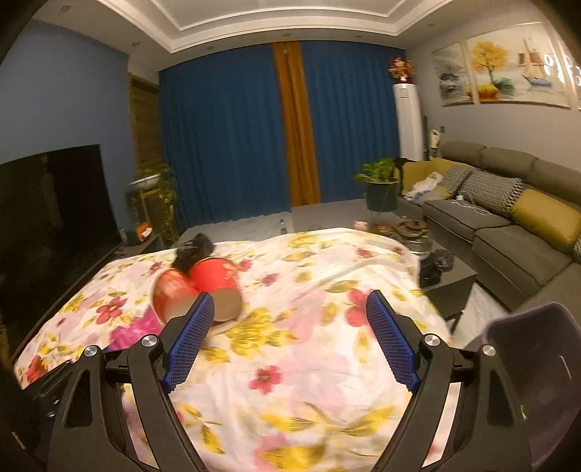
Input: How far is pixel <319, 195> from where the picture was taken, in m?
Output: 2.955 m.
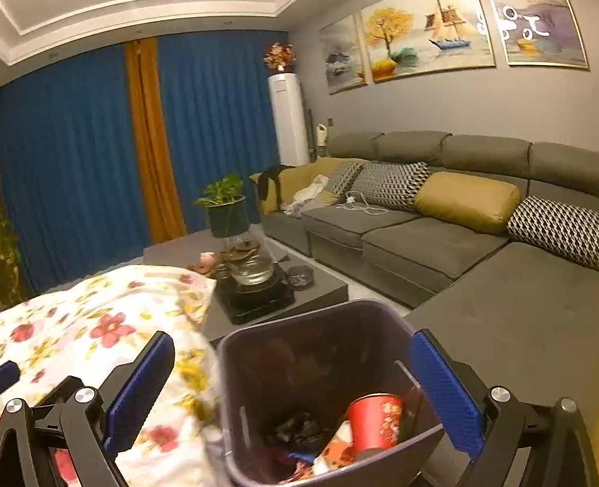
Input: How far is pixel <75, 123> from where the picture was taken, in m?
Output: 2.068 m.
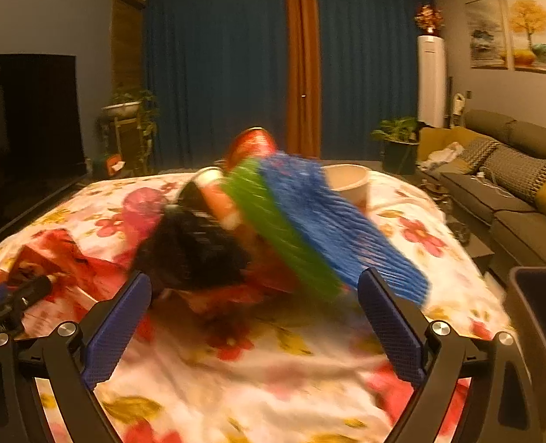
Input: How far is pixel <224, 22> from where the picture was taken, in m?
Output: 2.308 m.
